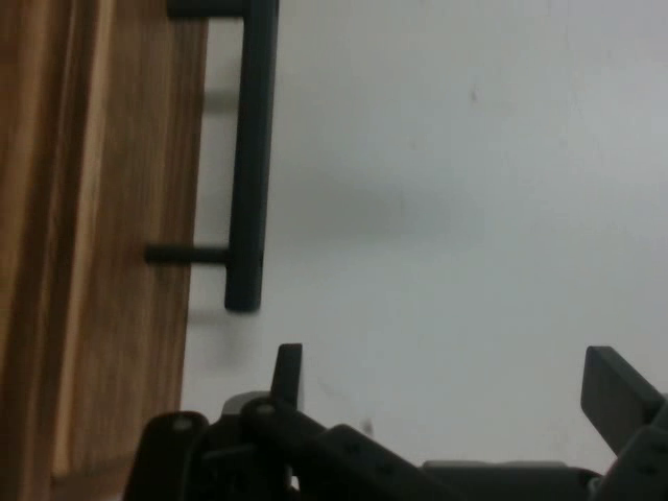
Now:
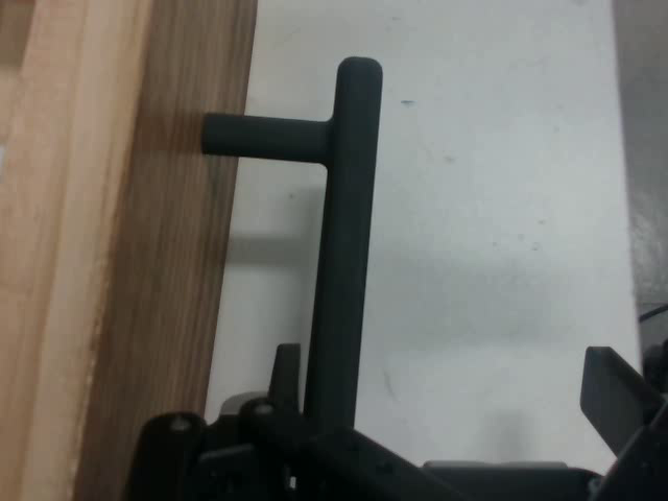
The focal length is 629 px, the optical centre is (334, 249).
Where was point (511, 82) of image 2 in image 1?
out of view
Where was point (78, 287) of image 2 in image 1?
out of view
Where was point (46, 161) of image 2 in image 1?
out of view
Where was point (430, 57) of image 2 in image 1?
out of view
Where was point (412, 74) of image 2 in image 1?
out of view
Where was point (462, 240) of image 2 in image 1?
out of view
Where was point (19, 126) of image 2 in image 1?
out of view
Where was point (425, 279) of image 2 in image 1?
out of view
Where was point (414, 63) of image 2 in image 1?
out of view
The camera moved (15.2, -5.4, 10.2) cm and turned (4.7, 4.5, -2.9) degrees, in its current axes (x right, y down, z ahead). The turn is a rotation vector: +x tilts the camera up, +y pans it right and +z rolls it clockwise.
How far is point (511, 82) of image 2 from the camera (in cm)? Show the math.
Same point in image 1: out of view, so can't triangulate
Depth ≈ 28.3 cm
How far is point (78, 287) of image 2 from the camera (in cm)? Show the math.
Same point in image 1: out of view, so can't triangulate
Depth ≈ 11.7 cm
